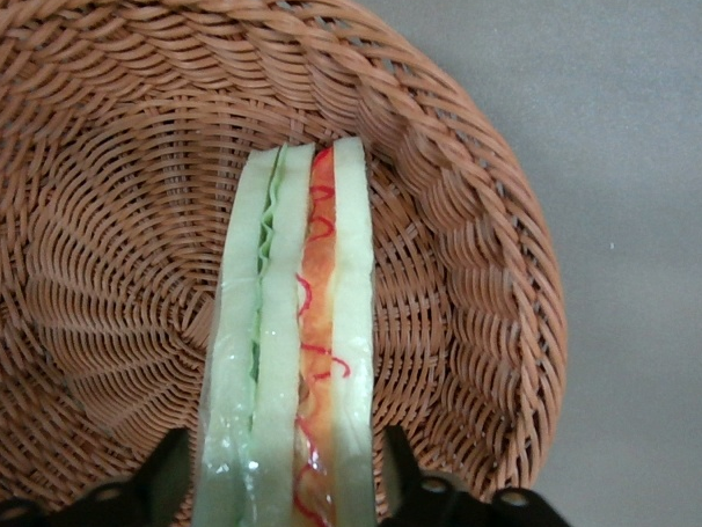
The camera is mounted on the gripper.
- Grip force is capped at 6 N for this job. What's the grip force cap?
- 6 N
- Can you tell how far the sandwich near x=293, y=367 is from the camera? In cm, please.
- ~13.3 centimetres
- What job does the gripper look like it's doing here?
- It seems to be picking up or placing a food item at a basket.
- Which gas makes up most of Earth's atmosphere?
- Nitrogen
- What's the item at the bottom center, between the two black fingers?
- A wrapped sandwich
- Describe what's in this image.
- A plastic-wrapped sandwich with green and orange-red fillings is between two black gripper fingers over a round brown wicker basket on a gray surface.
